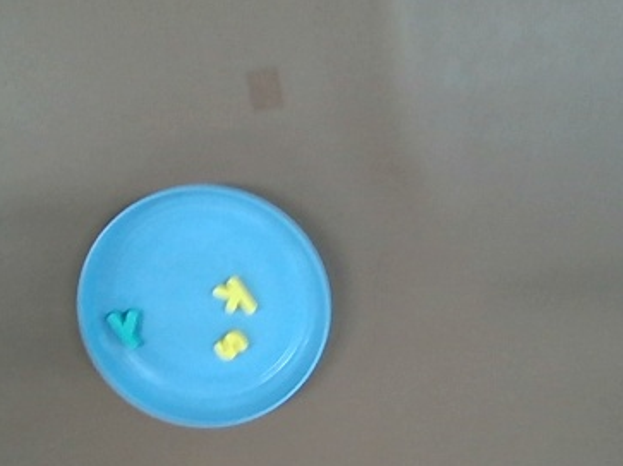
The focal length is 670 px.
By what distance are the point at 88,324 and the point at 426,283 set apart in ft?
0.90

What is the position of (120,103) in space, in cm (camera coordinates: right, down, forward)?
(-14.5, -9.8, 50.5)

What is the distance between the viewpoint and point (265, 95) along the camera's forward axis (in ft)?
1.67

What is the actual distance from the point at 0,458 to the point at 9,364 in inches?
3.65

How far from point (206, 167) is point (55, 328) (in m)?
0.18

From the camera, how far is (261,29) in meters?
0.50

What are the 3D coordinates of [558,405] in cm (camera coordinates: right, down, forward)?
(20.8, 14.6, 56.9)

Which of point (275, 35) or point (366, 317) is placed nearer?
point (275, 35)

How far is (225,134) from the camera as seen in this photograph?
0.51 meters

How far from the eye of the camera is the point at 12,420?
546 mm

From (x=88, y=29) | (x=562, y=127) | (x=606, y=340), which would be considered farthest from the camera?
(x=606, y=340)

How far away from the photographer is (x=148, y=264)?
0.52 m

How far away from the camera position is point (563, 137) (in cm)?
52.8

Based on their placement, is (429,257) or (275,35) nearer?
(275,35)

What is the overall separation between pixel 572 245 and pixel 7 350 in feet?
1.54

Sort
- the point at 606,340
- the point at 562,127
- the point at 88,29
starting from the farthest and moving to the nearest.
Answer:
the point at 606,340, the point at 562,127, the point at 88,29

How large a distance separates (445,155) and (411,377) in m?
0.18

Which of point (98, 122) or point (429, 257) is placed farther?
point (429, 257)

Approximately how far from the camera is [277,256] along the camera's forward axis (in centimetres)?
52.4

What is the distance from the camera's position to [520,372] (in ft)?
1.84

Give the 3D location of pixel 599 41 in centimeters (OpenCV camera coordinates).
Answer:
(20.7, -13.6, 51.8)

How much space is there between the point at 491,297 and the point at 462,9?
0.719ft

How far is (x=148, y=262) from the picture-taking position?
52.1 cm
